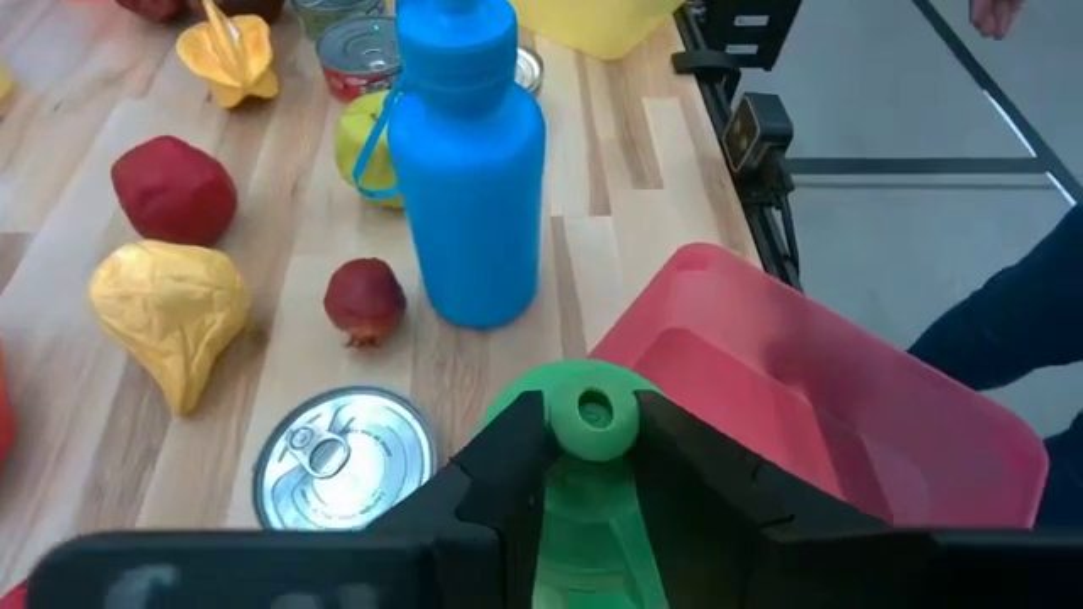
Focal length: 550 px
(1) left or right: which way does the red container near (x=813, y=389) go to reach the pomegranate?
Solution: left
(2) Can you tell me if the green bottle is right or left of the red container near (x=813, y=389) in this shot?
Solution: left
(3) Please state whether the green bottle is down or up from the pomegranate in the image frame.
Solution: down
